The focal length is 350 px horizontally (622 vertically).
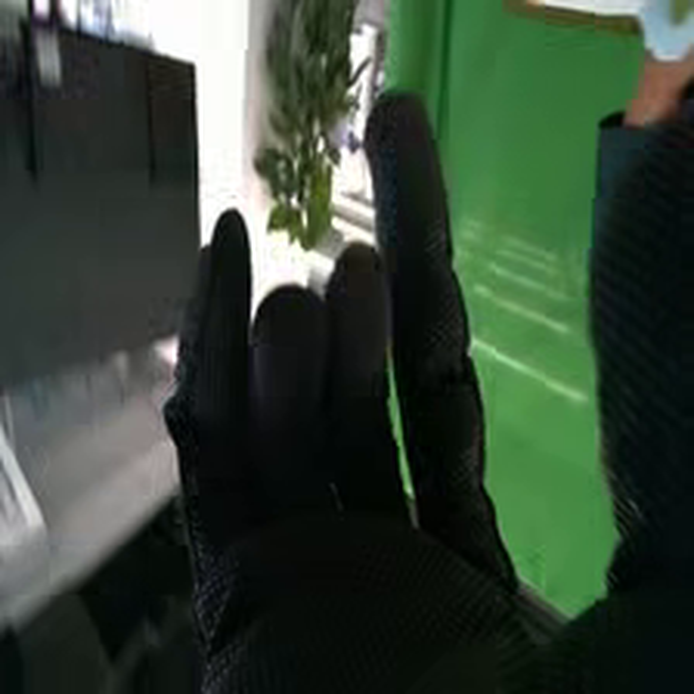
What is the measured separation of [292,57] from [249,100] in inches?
14.61

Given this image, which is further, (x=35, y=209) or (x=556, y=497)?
(x=556, y=497)

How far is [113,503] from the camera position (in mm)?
2447

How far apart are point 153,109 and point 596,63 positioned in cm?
125.8

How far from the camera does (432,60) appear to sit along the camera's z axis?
4.283ft

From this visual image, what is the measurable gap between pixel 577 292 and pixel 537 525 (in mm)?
523

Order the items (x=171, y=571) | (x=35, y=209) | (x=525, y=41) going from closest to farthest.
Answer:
1. (x=35, y=209)
2. (x=525, y=41)
3. (x=171, y=571)

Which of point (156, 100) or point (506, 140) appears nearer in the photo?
point (156, 100)

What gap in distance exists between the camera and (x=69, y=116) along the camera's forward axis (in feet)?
1.945

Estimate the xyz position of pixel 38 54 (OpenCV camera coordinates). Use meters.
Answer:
(-0.493, -0.259, 0.551)

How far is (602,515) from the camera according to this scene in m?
1.271

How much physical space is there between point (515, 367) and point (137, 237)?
4.011 ft

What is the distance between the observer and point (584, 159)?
44.98 inches

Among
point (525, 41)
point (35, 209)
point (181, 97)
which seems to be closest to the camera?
point (35, 209)

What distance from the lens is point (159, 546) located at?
237.5 cm

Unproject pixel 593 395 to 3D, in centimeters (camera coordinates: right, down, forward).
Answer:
(85.8, 10.0, 122.7)

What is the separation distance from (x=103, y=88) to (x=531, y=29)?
121.5 cm

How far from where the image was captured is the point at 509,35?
1.180 meters

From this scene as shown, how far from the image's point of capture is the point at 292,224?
3001 mm

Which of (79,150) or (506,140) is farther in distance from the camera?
(506,140)

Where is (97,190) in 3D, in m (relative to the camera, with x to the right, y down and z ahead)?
(-0.464, -0.159, 0.637)

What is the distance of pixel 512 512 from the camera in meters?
1.385

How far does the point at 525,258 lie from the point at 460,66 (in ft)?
1.489
